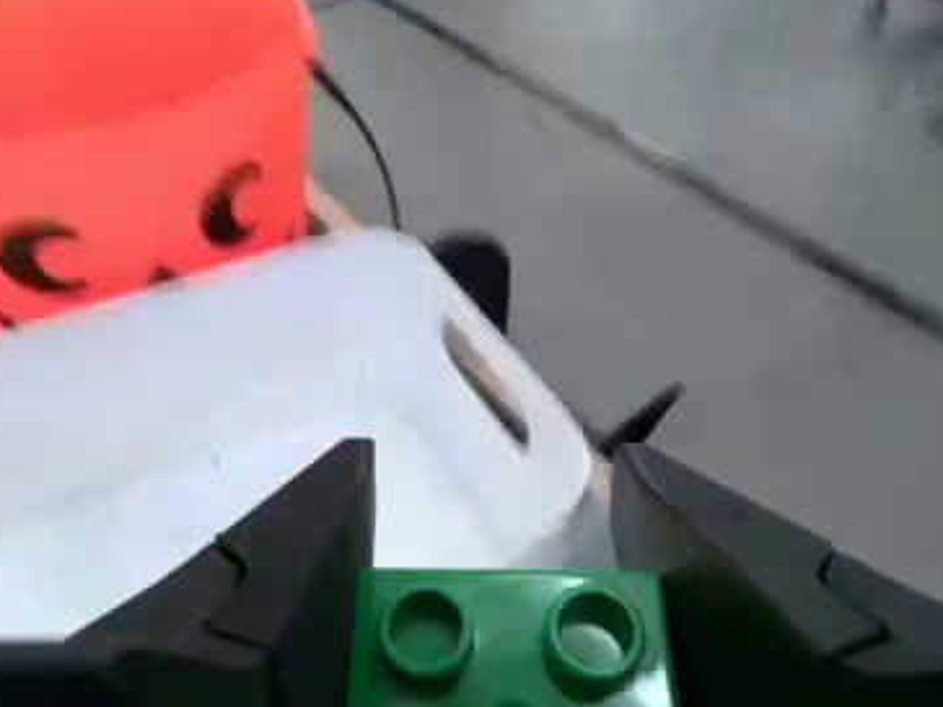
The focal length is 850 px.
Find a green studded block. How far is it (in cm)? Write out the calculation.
Location: (511, 666)
Endpoints: (353, 682), (669, 682)
Size in pixels = 669 - 353 = 316 px
True size ~ 3.1 cm
Depth = focal length * true size / size in pixels = 850 * 3.1 / 316 = 8.3 cm
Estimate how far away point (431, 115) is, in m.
2.381
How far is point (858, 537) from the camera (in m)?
1.297
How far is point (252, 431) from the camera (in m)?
0.305
